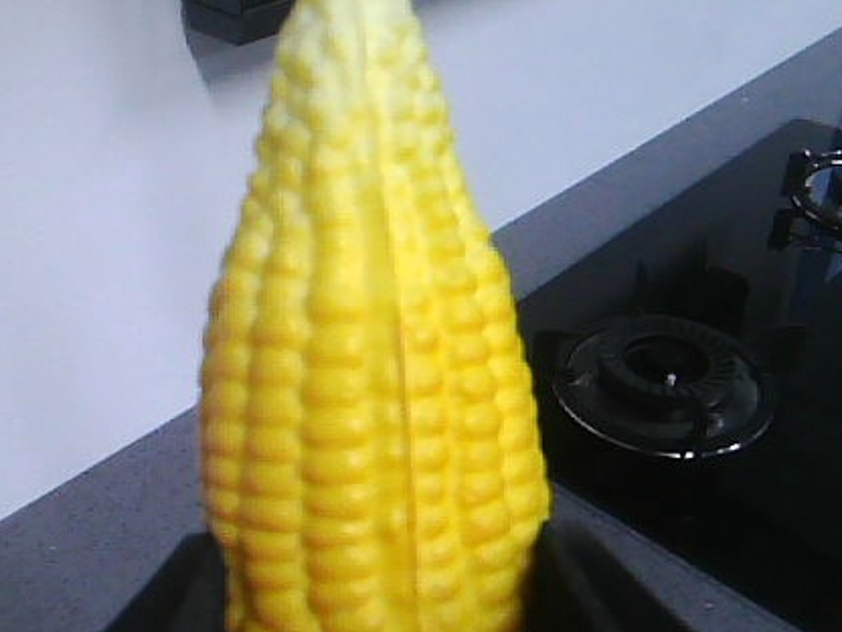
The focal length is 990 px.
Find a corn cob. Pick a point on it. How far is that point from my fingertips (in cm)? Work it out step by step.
Where the fingertips would meet: at (378, 593), depth ≈ 12.0 cm
Corn cob: at (375, 487), depth ≈ 10.1 cm
Forward = object depth − fingertip depth = 10.1 − 12.0 = -1.9 cm
Right of the fingertips ≈ 0.0 cm
Down from the fingertips ≈ -1.6 cm
Total distance = √(forward² + right² + down²) = √((-1.9)² + 0.0² + (-1.6)²) = 2.5 cm
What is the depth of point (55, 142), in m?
0.581
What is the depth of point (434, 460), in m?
0.102
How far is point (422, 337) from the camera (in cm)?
10.1
